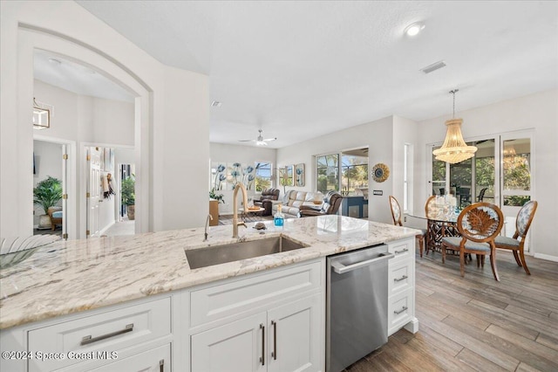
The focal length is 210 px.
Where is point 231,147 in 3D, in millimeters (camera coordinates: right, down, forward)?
(-1905, -1555, 8578)

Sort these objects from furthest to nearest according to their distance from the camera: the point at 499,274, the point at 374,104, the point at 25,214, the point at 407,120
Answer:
1. the point at 407,120
2. the point at 374,104
3. the point at 499,274
4. the point at 25,214

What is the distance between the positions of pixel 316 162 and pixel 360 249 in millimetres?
6098

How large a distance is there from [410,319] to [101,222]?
6.29 metres

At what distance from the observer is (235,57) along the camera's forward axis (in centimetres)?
257

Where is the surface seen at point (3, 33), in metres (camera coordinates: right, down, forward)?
(-1.69, -0.93, 1.31)

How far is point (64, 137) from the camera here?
3508mm

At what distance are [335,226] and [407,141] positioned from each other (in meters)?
4.20

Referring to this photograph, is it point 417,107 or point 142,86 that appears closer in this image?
point 142,86

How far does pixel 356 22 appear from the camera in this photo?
2.01 metres

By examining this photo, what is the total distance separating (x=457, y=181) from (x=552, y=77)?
2237 millimetres

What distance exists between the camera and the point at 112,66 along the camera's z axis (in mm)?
2098

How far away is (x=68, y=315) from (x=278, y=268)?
86 cm

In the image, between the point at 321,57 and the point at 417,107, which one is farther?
the point at 417,107

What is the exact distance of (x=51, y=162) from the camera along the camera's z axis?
610 centimetres

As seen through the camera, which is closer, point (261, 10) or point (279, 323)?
point (279, 323)

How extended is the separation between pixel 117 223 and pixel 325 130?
7.05 meters

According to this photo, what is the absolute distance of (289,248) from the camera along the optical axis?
169 cm

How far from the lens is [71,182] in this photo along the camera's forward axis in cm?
368

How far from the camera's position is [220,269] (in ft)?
3.46

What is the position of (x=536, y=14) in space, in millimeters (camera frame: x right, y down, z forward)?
(2309, -1536, 1918)

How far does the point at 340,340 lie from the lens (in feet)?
4.65

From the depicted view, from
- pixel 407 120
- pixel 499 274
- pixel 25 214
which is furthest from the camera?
pixel 407 120
